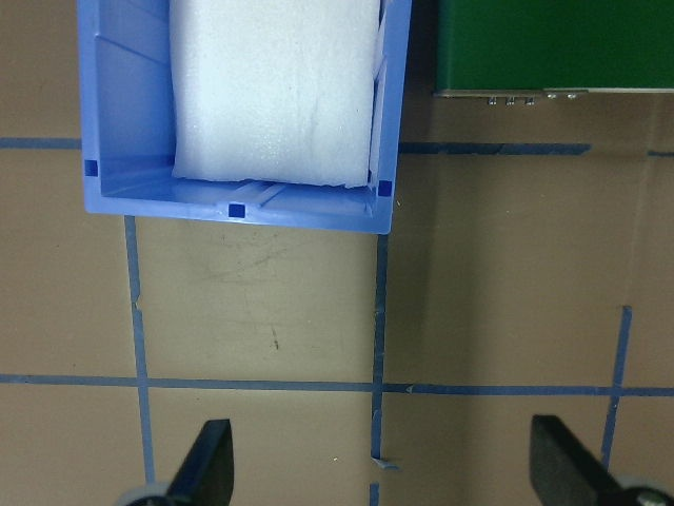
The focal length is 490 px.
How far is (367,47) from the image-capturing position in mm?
394

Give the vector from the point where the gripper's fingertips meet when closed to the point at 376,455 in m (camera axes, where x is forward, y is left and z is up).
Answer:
(0.358, -0.026, -0.156)

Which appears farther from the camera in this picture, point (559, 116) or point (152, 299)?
point (152, 299)

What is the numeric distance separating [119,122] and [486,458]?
469mm

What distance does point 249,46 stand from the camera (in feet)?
1.299

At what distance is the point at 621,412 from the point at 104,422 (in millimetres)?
539

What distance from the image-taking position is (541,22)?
1.150ft

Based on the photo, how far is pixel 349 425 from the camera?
0.510 meters

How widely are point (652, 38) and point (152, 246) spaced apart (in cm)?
44.9

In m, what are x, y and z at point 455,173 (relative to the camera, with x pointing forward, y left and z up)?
(0.449, -0.106, 0.075)

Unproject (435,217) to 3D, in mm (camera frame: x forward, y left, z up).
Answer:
(459, -90, 35)

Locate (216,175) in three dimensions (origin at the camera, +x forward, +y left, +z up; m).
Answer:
(0.420, 0.106, 0.068)

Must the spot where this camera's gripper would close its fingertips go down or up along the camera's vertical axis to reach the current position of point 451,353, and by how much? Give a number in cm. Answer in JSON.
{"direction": "down", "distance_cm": 4.1}

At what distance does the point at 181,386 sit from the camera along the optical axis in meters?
0.504

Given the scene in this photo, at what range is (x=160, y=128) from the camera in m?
0.399

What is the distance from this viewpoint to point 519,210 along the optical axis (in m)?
0.456

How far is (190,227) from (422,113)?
24.1 centimetres

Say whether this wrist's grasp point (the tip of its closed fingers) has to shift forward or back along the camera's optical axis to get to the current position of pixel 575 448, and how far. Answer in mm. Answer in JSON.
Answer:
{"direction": "back", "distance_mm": 38}

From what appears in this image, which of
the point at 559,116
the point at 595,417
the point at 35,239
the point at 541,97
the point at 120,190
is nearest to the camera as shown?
the point at 120,190

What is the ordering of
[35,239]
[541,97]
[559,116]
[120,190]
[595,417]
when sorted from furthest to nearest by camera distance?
[595,417]
[35,239]
[559,116]
[541,97]
[120,190]

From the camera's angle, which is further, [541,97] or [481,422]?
[481,422]

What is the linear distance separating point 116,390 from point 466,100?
0.448m

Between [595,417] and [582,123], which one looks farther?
[595,417]

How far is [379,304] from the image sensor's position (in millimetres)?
479

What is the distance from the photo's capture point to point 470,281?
47.3cm

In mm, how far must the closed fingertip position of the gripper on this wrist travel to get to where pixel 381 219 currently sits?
179

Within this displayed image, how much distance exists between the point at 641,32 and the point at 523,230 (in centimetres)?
18.2
